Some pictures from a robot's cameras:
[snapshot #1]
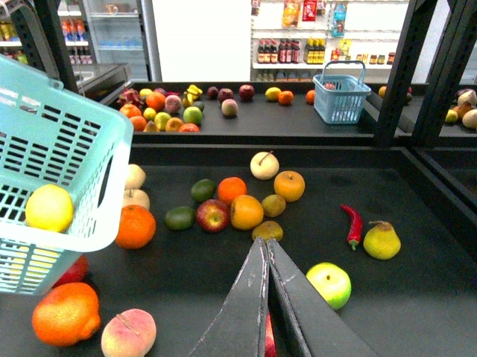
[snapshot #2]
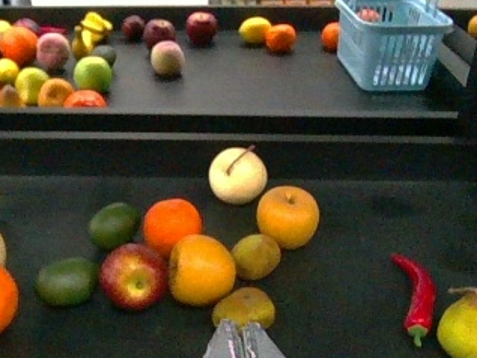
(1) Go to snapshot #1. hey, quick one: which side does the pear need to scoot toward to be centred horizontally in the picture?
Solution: left
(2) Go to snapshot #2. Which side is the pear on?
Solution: right
